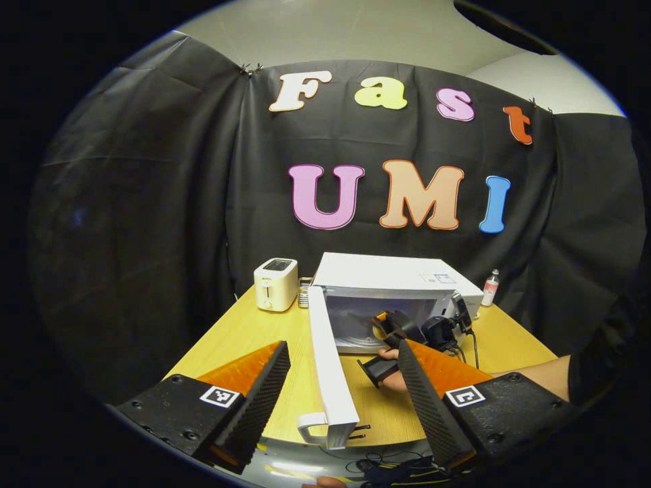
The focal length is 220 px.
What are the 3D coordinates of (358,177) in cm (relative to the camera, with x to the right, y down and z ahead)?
(12.3, -29.5, 79.7)

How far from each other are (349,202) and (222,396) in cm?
81.7

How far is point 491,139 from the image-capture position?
651 mm

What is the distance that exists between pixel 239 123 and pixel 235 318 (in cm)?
92.0

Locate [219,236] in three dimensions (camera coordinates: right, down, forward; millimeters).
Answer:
(-468, -38, 873)

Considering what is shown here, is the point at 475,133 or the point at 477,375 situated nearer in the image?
the point at 477,375

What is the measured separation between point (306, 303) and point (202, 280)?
460 mm

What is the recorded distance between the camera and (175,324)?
600 millimetres

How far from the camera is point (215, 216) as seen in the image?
83.5 cm

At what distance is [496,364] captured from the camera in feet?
1.17

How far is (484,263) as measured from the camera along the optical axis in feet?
2.52

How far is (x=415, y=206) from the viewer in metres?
0.78

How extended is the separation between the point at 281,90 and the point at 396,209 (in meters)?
0.81

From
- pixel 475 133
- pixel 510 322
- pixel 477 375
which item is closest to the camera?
pixel 477 375

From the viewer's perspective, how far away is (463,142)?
69.3 cm

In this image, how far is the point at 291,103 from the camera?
2.501ft

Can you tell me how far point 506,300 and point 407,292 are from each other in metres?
0.85

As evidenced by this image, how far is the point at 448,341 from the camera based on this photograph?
11.93 inches

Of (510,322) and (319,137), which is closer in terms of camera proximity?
(510,322)

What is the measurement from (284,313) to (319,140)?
2.506 feet

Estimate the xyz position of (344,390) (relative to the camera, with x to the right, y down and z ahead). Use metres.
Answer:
(0.016, 0.171, 0.176)

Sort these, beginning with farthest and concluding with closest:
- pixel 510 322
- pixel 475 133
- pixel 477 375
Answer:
1. pixel 475 133
2. pixel 510 322
3. pixel 477 375
